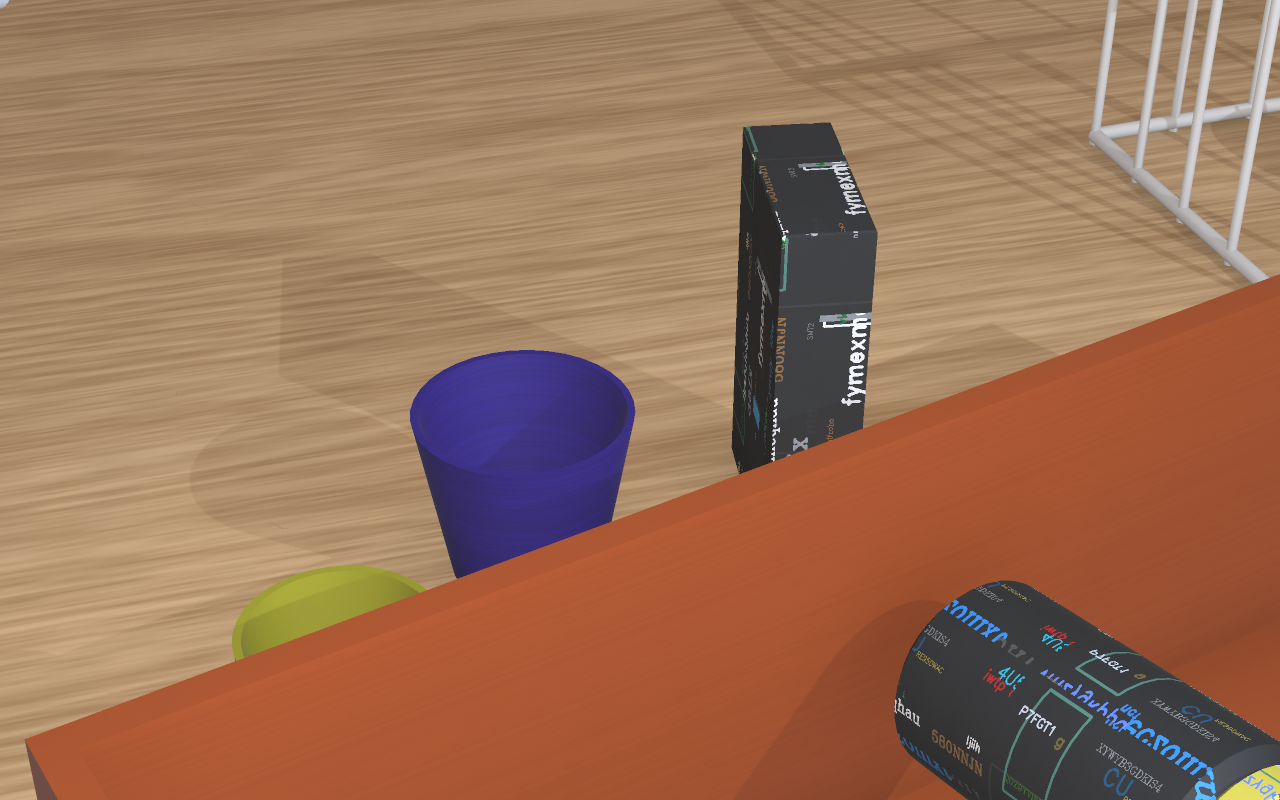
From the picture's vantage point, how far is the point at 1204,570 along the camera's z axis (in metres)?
0.827

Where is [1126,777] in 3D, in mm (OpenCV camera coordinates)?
(143, 111, 631)

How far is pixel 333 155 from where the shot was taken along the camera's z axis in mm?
1212

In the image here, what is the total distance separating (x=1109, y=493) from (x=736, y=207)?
436mm

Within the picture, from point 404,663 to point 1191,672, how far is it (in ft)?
1.205

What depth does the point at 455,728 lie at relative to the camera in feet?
2.118

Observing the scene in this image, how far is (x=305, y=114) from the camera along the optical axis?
1.254 metres

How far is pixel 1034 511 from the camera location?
74.9cm

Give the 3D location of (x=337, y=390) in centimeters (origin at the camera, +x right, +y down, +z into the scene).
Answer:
(-14.3, -0.4, 101.7)

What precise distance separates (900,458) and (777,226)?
6.05 inches

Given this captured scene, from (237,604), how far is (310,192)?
0.352 metres

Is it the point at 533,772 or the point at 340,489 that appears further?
the point at 340,489

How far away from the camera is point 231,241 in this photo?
113.2 centimetres

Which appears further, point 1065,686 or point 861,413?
point 861,413

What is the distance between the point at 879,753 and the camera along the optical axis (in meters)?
0.770

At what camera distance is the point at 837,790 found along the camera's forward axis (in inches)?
30.22
